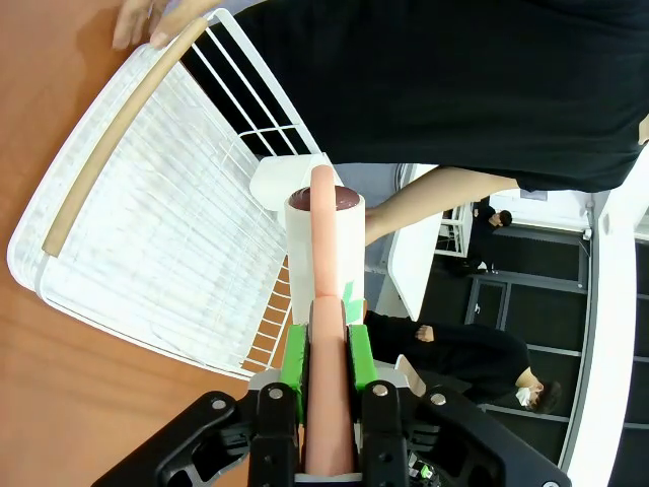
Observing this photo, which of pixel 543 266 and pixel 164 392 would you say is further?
pixel 543 266

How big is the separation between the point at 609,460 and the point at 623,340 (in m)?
1.462

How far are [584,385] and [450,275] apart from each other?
234.2 centimetres

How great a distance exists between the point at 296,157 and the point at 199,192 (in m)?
0.142

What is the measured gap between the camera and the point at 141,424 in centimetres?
42.1

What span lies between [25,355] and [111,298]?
0.412ft

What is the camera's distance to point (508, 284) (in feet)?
14.548

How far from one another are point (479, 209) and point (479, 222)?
18.6 cm

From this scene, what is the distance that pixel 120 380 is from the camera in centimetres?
39.1

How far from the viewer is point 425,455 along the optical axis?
100 mm

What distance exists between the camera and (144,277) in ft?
1.371

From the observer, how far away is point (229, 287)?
0.562m

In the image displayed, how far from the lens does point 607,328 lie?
135.06 inches

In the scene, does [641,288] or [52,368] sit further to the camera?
[641,288]

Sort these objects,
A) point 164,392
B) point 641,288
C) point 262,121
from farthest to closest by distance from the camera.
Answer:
point 641,288
point 262,121
point 164,392

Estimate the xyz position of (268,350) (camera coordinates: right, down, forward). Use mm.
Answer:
(-104, 191, 670)

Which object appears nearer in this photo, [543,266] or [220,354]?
[220,354]

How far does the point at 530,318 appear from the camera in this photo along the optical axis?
415.3cm

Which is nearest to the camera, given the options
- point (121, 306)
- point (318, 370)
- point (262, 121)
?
point (318, 370)

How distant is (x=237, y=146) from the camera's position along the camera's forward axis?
53.5 cm

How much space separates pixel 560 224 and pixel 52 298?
204.10 inches

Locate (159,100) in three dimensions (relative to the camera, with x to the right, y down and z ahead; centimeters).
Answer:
(-20.2, -18.2, 39.8)

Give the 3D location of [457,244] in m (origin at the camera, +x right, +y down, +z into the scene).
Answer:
(1.667, -0.064, 4.371)
